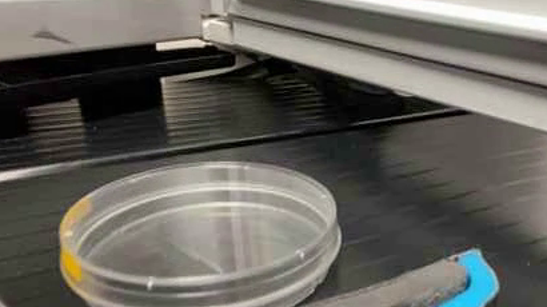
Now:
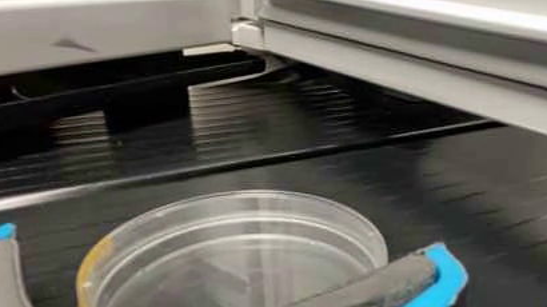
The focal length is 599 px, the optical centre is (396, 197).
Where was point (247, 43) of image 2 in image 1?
[217, 38]
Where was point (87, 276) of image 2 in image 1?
[68, 227]
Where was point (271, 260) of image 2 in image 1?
[239, 226]
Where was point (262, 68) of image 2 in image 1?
[231, 63]
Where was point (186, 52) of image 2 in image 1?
[158, 46]
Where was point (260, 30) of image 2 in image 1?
[230, 25]
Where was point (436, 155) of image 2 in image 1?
[395, 140]
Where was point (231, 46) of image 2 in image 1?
[202, 41]
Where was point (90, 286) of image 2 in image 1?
[71, 235]
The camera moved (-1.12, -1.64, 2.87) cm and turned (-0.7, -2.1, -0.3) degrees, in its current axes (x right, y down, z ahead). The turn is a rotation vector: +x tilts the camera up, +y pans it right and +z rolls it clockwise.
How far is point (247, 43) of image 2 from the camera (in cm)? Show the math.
Same point in image 1: (217, 38)
Lens distortion: small
Corrected for the turn = (217, 38) rotated by (0.7, 2.1, 0.3) degrees = (241, 31)
Shift in y = 31 - 43 = -12 px
Pixels from centre = 31 - 197 = -166 px
Depth = (focal length * move down - pixels from centre * move ahead) / shift = (599 * (-1.64) - (-166) * 2.87) / (-12) = (-982.36 - (-476.42)) / (-12) = -505.94 / (-12) = 42.2 cm
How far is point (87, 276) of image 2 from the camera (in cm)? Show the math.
Same point in image 1: (68, 227)
Lens distortion: small
Corrected for the turn = (68, 227) rotated by (0.7, 2.1, 0.3) degrees = (96, 218)
Shift in y = 218 - 276 = -58 px
Pixels from centre = 218 - 197 = 21 px
Depth = (focal length * move down - pixels from centre * move ahead) / shift = (599 * (-1.64) - 21 * 2.87) / (-58) = (-982.36 - 60.27) / (-58) = -1042.63 / (-58) = 18.0 cm
